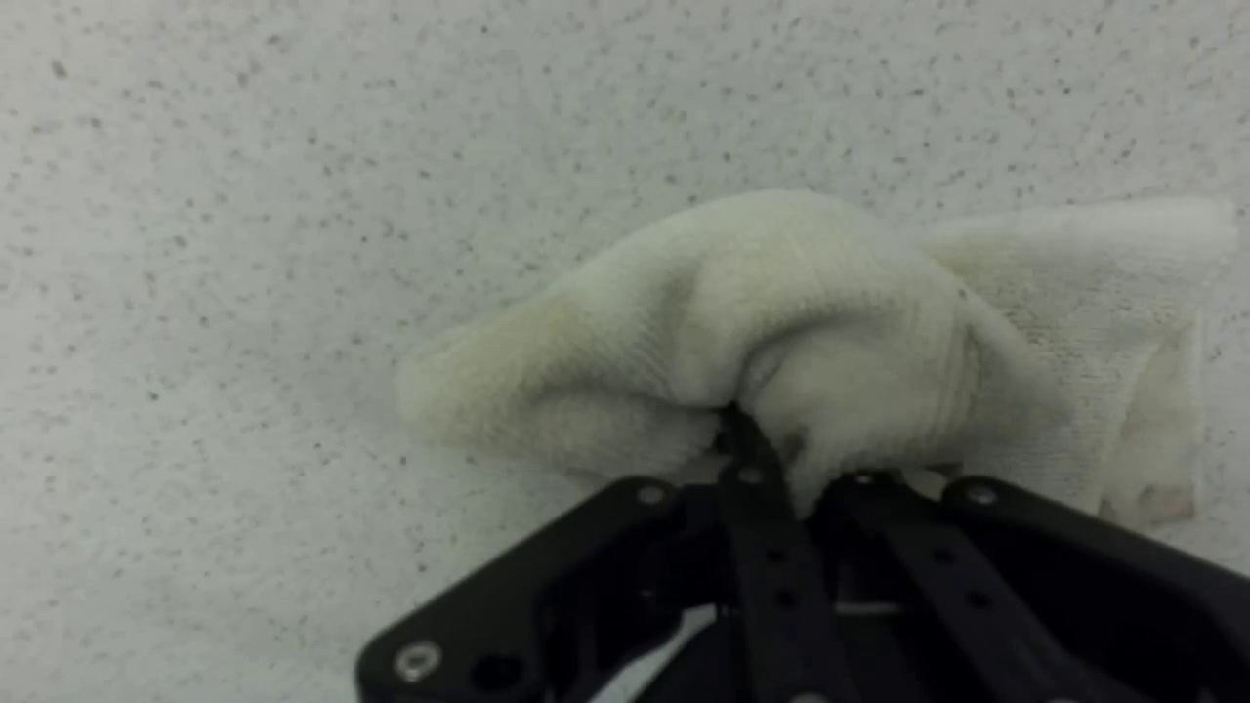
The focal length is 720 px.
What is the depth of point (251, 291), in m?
0.153
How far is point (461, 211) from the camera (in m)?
0.149
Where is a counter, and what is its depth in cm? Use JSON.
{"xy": [245, 245], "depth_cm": 14.9}
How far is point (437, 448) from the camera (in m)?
0.174
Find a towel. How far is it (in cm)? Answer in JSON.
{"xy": [782, 282], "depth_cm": 13.6}
